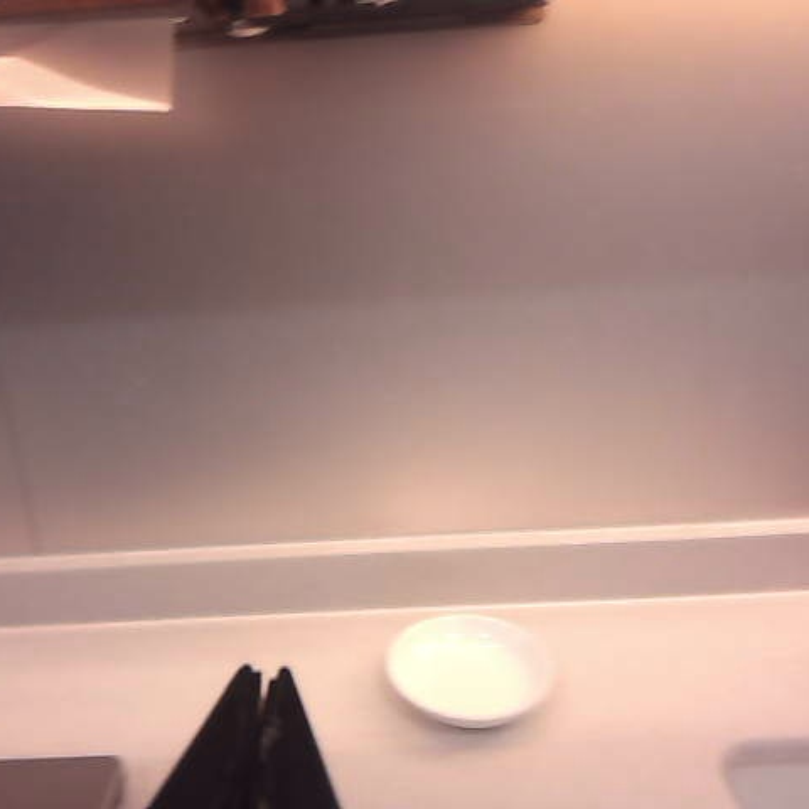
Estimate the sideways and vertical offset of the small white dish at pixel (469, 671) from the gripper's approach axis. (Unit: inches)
Right 3.4 inches, down 12.8 inches.

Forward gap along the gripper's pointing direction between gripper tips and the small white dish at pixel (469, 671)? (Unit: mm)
272 millimeters.

